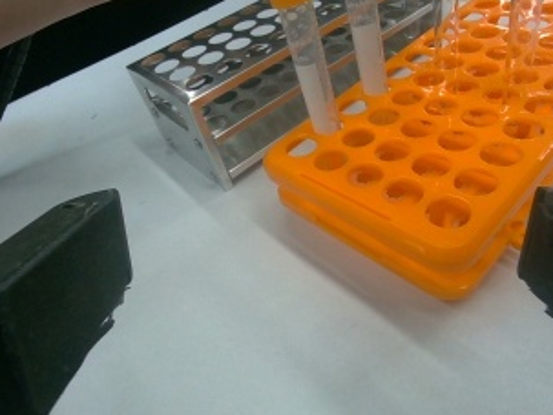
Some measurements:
> What's the camera's distance to the spot at [349, 220]? [centimeters]
18.5
> Check: the spot at [50, 216] nearer than 18cm to camera?
Yes.
> Which of the spot at [64, 141] and the spot at [508, 214] is at the greater distance from the camera?
spot at [64, 141]
> From where the camera stands, is the spot at [42, 112] or the spot at [267, 55] closer?
spot at [267, 55]
> How far away from the viewer does the spot at [287, 85] sit? [centimeters]
28.2
